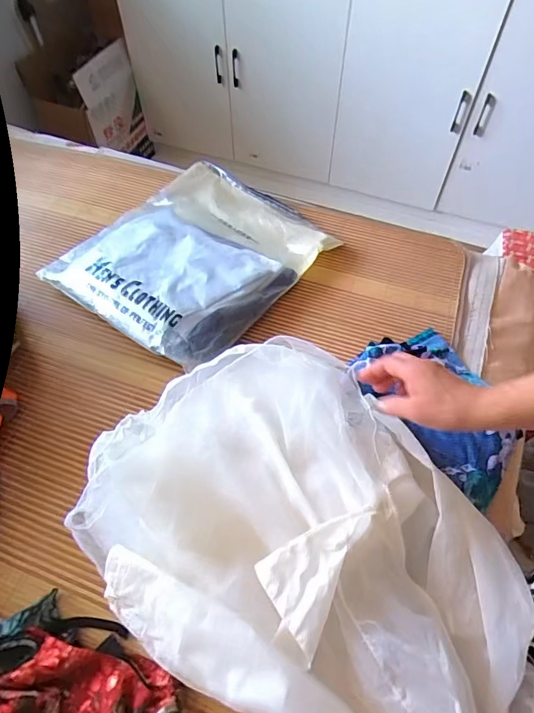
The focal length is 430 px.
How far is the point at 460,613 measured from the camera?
1.426 ft

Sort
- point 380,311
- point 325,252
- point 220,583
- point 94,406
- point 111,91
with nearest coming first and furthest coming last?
point 220,583 → point 94,406 → point 380,311 → point 325,252 → point 111,91

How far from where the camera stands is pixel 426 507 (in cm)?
47.6

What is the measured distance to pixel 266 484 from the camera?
460mm

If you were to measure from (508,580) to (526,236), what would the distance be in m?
0.949

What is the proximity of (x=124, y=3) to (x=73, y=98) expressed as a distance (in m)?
0.363

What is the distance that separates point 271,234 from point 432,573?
0.611 metres

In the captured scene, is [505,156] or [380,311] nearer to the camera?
[380,311]

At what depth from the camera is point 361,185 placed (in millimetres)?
1615

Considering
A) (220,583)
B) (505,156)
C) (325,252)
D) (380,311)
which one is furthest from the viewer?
(505,156)

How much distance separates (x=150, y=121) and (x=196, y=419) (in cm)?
169.5

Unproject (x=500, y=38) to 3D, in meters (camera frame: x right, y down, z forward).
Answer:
(0.580, -0.791, 1.069)

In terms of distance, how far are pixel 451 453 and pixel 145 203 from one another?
704 millimetres

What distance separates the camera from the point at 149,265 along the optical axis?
0.719 meters

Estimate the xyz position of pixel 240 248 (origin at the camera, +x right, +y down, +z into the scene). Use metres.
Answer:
(-0.048, -0.194, 0.777)

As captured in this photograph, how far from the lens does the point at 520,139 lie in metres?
1.302

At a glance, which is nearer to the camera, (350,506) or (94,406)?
(350,506)

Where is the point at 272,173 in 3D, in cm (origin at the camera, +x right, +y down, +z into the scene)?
(2.4, -74.7, 175.9)

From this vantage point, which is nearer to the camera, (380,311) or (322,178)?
(380,311)

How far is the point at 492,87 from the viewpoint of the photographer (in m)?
1.184

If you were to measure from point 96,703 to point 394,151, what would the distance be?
1637mm

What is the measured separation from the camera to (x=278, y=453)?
0.478 m

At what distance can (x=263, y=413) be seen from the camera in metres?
0.501
